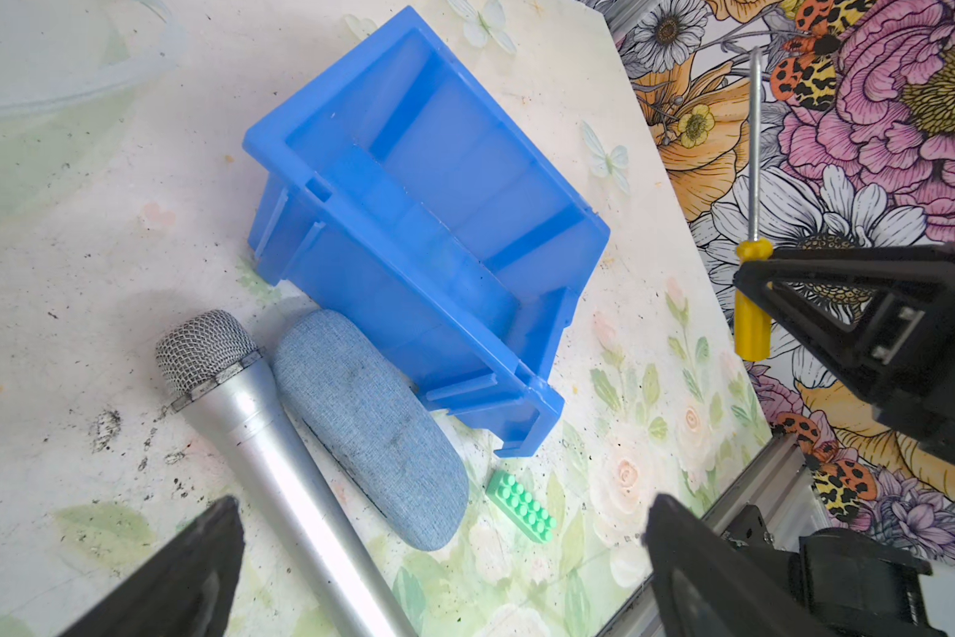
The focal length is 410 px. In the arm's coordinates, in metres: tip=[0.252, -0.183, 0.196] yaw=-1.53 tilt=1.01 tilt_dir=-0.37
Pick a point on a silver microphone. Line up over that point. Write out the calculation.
Silver microphone: pixel (214, 368)
Where the gripper would land: (286, 507)
Error right in the picture ~ -0.047 m
Error up in the picture ~ 0.058 m
Picture right, in the arm's axes = (cos(yaw), sin(yaw)) = (cos(-1.53), sin(-1.53)) = (0.041, -0.999)
Picture up, in the arm's axes = (-sin(yaw), cos(yaw)) = (0.999, 0.041)
Move = error right * picture right + error up * picture up = -0.047 * (0.041, -0.999) + 0.058 * (0.999, 0.041) = (0.056, 0.049) m
Goal = tip + move = (0.252, -0.183) + (0.056, 0.049) = (0.308, -0.134) m
Length of the move = sqrt(0.056**2 + 0.049**2) = 0.074 m
Lined up to begin with (within 0.02 m)? 0.074 >= 0.02, so no
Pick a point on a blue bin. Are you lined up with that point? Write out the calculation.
Blue bin: pixel (427, 225)
Where the gripper would land: (286, 507)
Error right in the picture ~ 0.093 m
Error up in the picture ~ 0.204 m
Picture right, in the arm's axes = (cos(yaw), sin(yaw)) = (cos(-1.53), sin(-1.53)) = (0.041, -0.999)
Picture up, in the arm's axes = (-sin(yaw), cos(yaw)) = (0.999, 0.041)
Move = error right * picture right + error up * picture up = 0.093 * (0.041, -0.999) + 0.204 * (0.999, 0.041) = (0.208, -0.085) m
Goal = tip + move = (0.252, -0.183) + (0.208, -0.085) = (0.460, -0.268) m
Length of the move = sqrt(0.208**2 + (-0.085)**2) = 0.225 m
Lined up (within 0.02 m)? 0.225 >= 0.02, so no
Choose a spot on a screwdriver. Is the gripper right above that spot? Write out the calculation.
Screwdriver: pixel (754, 324)
Where the gripper would land: (286, 507)
Error right in the picture ~ 0.223 m
Error up in the picture ~ 0.090 m
Picture right, in the arm's axes = (cos(yaw), sin(yaw)) = (cos(-1.53), sin(-1.53)) = (0.041, -0.999)
Picture up, in the arm's axes = (-sin(yaw), cos(yaw)) = (0.999, 0.041)
Move = error right * picture right + error up * picture up = 0.223 * (0.041, -0.999) + 0.090 * (0.999, 0.041) = (0.099, -0.219) m
Goal = tip + move = (0.252, -0.183) + (0.099, -0.219) = (0.351, -0.402) m
Length of the move = sqrt(0.099**2 + (-0.219)**2) = 0.240 m
Lined up (within 0.02 m)? 0.240 >= 0.02, so no
